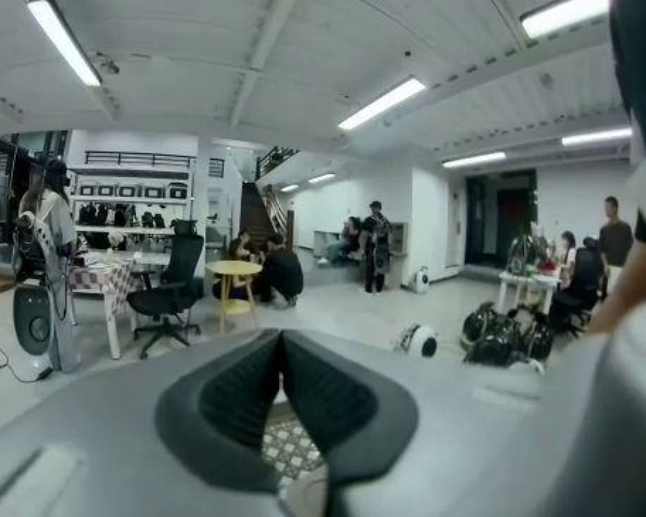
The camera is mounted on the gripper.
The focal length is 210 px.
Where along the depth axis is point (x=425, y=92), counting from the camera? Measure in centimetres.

Approx. 214.7 cm.

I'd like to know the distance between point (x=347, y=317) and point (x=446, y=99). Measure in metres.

Approx. 2.944 m.

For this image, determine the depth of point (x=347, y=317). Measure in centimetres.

Approx. 282.0 cm.

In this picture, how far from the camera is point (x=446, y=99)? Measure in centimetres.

Approx. 202.7 cm.

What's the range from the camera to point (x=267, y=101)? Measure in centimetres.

Approx. 232.4 cm.

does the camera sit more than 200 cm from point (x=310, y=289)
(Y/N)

Y.

